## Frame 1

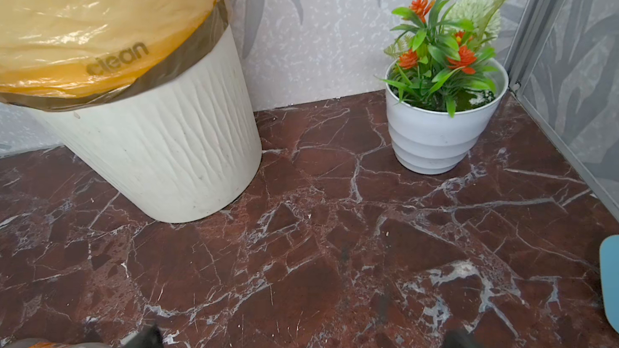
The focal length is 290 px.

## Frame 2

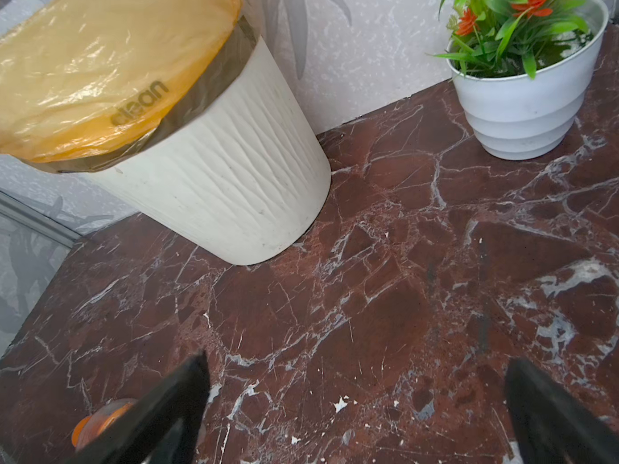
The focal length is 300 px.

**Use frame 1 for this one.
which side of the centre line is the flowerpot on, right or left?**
Right

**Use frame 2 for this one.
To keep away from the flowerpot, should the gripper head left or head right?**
Left

